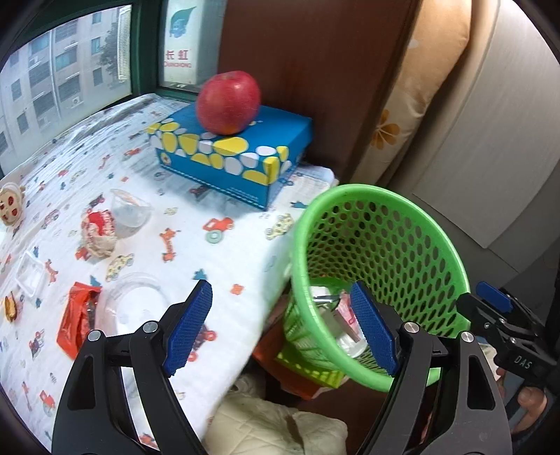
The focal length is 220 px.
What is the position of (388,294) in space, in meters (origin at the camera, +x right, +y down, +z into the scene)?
(0.205, 0.131, 0.367)

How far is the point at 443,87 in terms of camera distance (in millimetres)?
410

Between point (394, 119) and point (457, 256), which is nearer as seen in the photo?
point (457, 256)

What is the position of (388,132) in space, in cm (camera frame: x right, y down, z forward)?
(31.3, -27.6, 53.6)

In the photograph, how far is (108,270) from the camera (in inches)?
8.06

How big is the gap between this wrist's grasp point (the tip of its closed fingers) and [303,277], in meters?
0.06

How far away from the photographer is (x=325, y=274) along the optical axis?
432mm

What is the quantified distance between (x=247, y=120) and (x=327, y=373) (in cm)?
44.1

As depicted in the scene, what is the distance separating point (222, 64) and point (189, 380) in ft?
1.58

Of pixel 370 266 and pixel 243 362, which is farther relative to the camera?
pixel 370 266

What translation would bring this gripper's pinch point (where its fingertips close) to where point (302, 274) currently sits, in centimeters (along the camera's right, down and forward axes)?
(1.9, 0.7, 5.5)

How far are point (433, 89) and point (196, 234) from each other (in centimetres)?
65.4

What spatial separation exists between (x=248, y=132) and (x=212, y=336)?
25.0 centimetres

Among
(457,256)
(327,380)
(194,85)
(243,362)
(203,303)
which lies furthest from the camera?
(194,85)

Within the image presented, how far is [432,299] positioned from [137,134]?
681 mm

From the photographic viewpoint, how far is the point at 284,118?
0.31 meters

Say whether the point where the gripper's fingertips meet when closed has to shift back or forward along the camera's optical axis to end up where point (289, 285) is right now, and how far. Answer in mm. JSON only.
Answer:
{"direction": "forward", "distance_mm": 112}

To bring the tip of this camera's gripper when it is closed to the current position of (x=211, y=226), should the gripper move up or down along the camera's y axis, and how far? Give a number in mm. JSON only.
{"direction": "up", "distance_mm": 35}

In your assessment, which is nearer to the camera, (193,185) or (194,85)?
(193,185)

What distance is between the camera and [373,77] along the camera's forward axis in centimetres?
23.6

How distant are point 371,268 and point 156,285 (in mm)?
365

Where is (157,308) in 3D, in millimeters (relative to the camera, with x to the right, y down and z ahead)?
(-134, 88, 193)

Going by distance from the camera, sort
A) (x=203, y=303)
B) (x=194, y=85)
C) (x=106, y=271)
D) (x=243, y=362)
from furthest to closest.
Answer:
(x=194, y=85)
(x=106, y=271)
(x=243, y=362)
(x=203, y=303)

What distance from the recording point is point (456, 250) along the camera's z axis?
55.3cm

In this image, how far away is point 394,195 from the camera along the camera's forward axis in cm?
29.2

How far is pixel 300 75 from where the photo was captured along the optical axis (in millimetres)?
282

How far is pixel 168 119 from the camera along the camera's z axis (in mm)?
282
